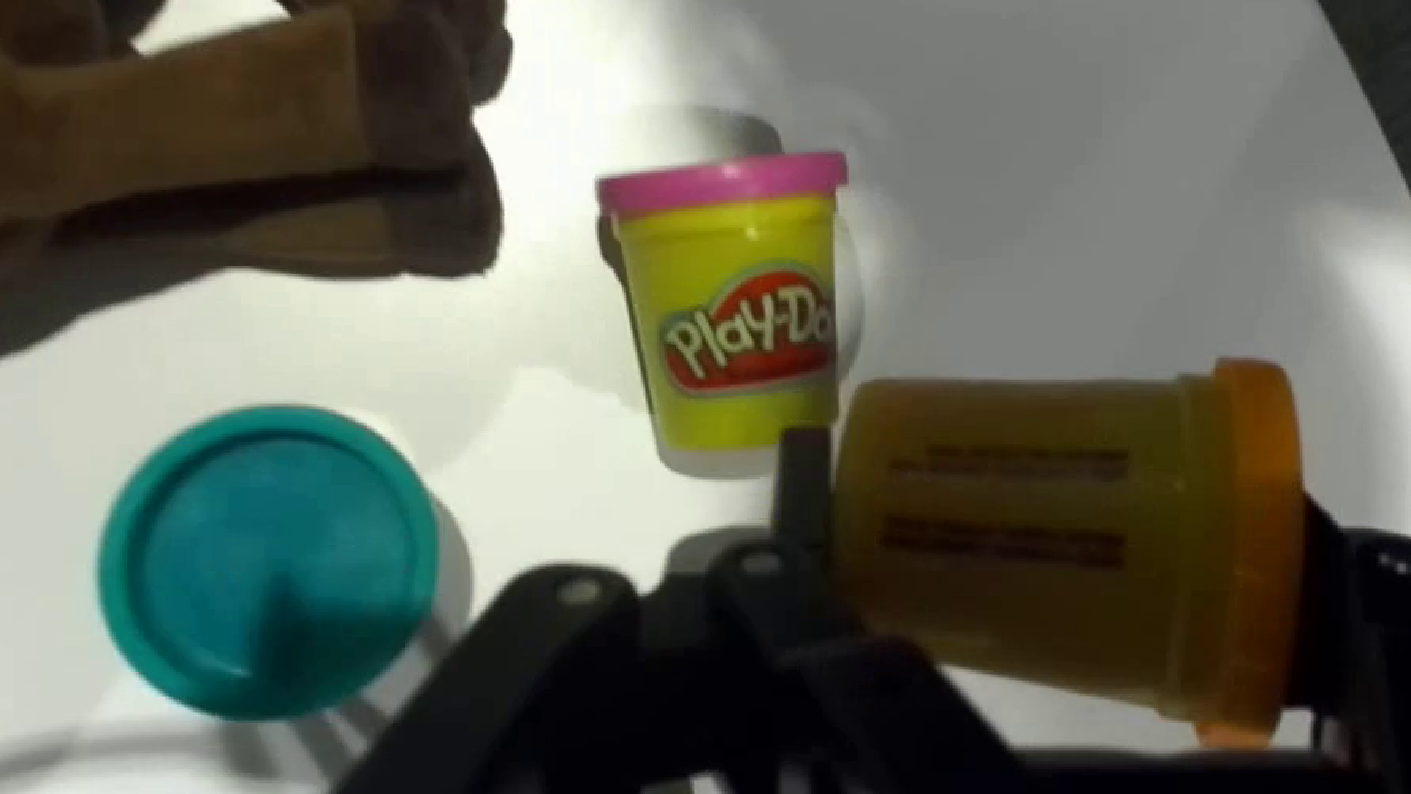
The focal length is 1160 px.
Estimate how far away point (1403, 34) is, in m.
1.19
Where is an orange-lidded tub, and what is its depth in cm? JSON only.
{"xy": [1034, 536], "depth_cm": 13.9}
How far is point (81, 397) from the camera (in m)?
0.23
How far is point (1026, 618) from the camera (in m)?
0.14
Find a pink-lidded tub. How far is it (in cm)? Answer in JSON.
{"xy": [738, 314], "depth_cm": 21.7}
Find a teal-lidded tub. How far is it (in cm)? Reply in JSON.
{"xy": [268, 561], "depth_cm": 19.3}
